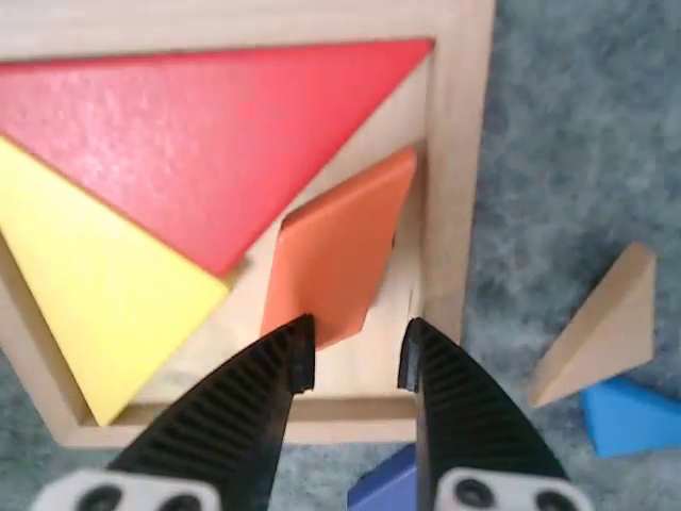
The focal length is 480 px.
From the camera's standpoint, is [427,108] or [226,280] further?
[226,280]

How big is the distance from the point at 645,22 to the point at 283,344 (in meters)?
0.10

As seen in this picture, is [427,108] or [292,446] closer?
[427,108]

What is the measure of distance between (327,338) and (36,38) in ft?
0.30

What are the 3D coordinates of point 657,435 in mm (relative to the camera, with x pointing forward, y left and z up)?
(140, -89, -52)

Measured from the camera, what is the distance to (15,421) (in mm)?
160

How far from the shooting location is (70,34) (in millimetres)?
94

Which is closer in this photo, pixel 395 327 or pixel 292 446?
pixel 395 327

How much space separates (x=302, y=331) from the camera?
115mm

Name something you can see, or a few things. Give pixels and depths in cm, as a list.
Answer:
- wooden triangle (596, 331): 12.5 cm

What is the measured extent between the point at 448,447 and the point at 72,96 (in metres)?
0.10

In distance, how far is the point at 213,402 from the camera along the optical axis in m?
0.09

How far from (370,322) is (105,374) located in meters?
0.08

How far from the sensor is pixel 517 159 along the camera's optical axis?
0.10 metres

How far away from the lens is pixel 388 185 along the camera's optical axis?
0.10 meters

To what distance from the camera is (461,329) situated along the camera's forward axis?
128mm

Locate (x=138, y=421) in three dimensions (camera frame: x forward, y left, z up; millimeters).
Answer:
(150, 66, -52)

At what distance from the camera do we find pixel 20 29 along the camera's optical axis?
0.09 meters
